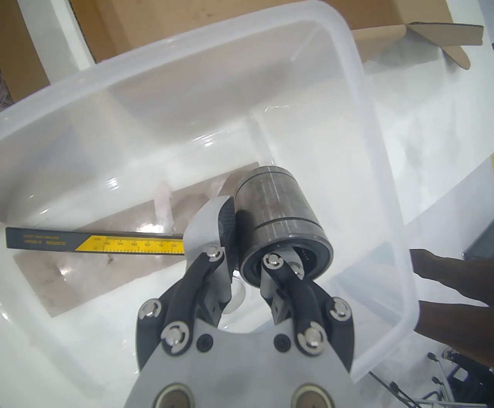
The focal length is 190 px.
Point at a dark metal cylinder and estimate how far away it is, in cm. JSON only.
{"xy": [278, 217], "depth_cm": 10.1}
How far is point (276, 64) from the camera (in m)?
0.094
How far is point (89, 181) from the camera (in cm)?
13.8
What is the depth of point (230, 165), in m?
0.167
